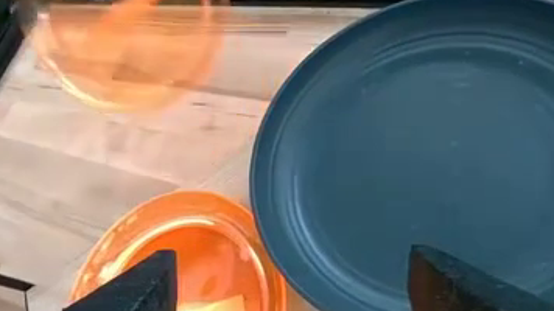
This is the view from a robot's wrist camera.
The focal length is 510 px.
the dark grey plate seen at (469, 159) offset left or right of the fingertips	right 10 centimeters
approach-axis distance from the gripper tips to the dark grey plate	16 centimeters
